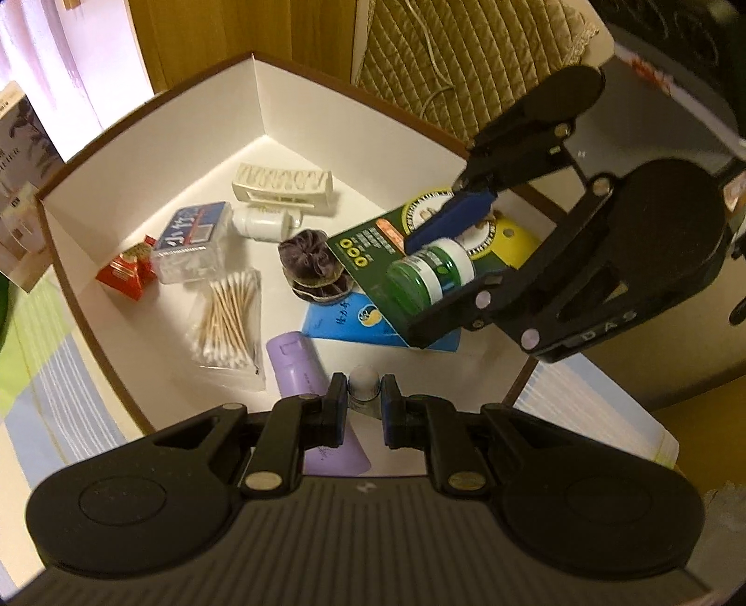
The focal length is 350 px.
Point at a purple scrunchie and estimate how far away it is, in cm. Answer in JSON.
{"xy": [306, 254], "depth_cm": 25.0}
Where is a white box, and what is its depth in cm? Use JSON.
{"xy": [140, 154], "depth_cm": 23.8}
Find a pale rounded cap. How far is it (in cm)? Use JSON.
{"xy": [364, 380], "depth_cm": 14.1}
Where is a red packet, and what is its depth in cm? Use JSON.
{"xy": [126, 272], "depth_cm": 23.3}
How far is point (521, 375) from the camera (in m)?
0.15
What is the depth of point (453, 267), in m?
0.16
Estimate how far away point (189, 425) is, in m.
0.08
